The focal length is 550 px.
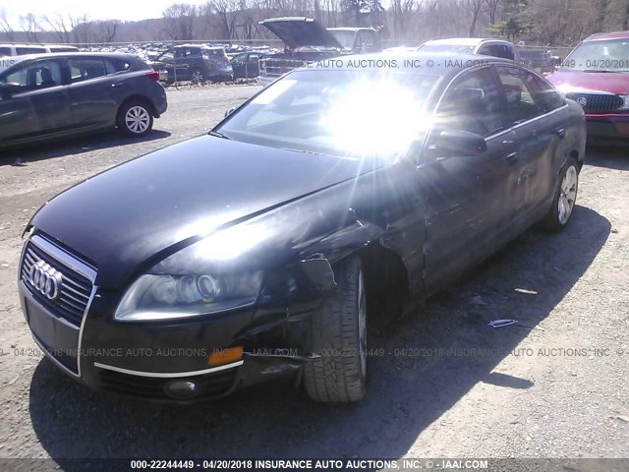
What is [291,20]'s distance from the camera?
14211 millimetres

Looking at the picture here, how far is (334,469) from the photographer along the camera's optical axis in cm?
235

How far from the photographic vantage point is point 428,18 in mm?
69062

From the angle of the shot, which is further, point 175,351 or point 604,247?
point 604,247

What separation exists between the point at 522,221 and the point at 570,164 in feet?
4.13

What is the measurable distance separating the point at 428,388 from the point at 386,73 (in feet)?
6.96

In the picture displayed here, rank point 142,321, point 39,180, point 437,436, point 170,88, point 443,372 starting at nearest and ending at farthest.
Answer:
point 142,321 → point 437,436 → point 443,372 → point 39,180 → point 170,88

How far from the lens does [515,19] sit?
146 feet

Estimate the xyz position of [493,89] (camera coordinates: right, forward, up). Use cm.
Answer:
(132, 402, 108)

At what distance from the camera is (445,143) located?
3207 millimetres

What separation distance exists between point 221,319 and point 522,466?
1457 mm

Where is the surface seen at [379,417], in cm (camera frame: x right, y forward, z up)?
(32, 267, -89)

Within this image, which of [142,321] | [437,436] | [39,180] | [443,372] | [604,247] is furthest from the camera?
[39,180]

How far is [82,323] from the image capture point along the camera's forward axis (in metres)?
2.25

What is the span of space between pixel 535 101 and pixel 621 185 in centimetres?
278

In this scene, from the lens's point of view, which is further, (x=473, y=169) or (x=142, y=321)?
(x=473, y=169)

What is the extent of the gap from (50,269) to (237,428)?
3.69 ft

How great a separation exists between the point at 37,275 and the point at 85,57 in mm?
7812

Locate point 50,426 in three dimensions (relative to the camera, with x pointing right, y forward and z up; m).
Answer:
(-1.23, 2.54, -0.88)

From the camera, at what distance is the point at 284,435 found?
2.54m

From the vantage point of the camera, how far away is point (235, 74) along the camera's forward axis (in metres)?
24.5

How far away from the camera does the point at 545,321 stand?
3582 millimetres

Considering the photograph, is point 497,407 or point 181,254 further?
point 497,407
